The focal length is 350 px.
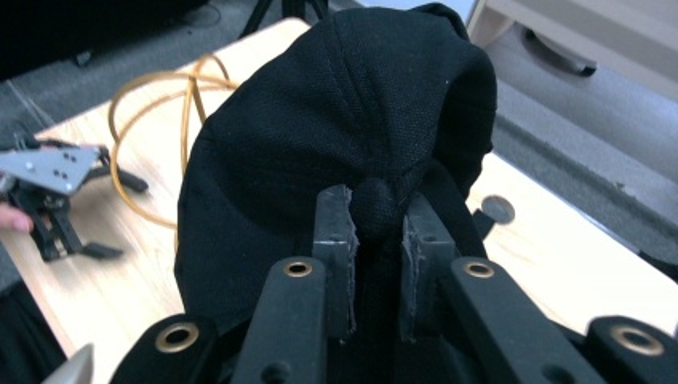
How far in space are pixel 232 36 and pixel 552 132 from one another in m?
1.52

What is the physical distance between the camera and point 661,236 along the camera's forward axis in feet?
4.05

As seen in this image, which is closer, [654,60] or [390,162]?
[390,162]

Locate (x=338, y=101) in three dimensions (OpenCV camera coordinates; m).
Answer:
(0.000, -0.026, 0.102)

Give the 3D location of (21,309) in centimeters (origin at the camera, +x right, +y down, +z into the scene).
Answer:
(-39.6, 14.8, 43.3)

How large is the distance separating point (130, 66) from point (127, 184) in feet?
4.37

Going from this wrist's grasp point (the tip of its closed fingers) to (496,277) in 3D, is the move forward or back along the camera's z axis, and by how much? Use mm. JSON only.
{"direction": "back", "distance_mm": 43}

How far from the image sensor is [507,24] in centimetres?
177.3

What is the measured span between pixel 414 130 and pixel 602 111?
6.293 ft

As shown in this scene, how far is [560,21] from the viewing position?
1178 millimetres

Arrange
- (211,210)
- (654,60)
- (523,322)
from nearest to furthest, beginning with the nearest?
(523,322), (211,210), (654,60)

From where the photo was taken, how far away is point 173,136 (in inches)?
21.30

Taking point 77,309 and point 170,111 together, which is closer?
point 77,309

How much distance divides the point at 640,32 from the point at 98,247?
1.46 m

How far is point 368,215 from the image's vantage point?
9.3 centimetres

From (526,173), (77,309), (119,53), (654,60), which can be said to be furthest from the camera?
(119,53)

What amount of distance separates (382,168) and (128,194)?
485mm

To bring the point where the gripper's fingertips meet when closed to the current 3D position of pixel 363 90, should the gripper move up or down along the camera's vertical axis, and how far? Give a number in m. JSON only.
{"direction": "up", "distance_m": 0.035}

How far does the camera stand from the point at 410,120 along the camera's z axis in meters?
0.09

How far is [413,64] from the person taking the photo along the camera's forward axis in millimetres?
102

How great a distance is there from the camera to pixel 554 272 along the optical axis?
46.6cm

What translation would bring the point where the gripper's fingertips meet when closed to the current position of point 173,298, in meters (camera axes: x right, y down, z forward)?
(-0.203, 0.119, 0.294)

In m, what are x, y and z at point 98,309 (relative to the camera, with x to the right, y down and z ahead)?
(-0.274, 0.135, 0.394)

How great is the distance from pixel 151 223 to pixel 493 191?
0.49 m

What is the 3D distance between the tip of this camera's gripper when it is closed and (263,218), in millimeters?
44

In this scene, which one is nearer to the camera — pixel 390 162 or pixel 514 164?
pixel 390 162

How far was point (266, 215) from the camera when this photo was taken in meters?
0.13
